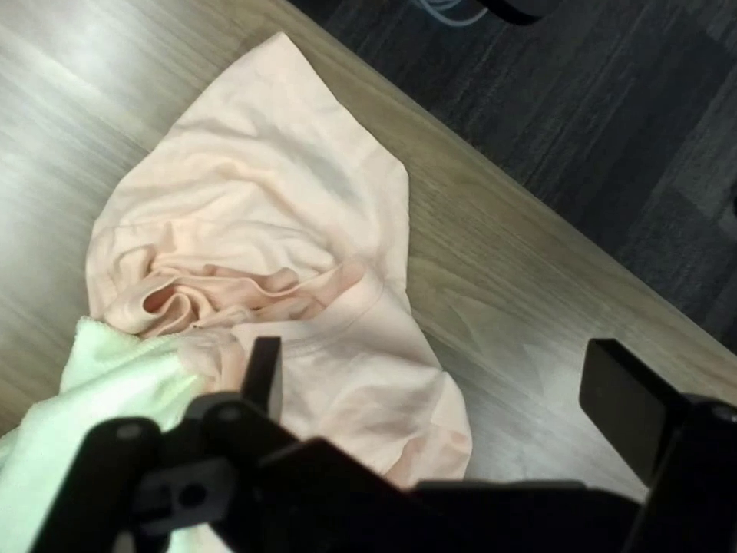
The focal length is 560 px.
How much extra distance from the camera does point (562, 39) have compared with point (568, 407)?
1. 757 mm
2. 1133 mm
1. 757 mm
What distance is point (9, 324) from the camera at?
1. 582 mm
2. 301 mm
2. 301 mm
Which is closest to the camera between point (428, 101) and point (392, 503)?
1. point (392, 503)
2. point (428, 101)
1. point (392, 503)
Is distance camera to point (274, 367) smaller than 300 mm?
1. Yes
2. No
1. Yes
In this picture, how far from the camera is point (361, 491)?
1. 85 mm
2. 140 mm
1. 85 mm
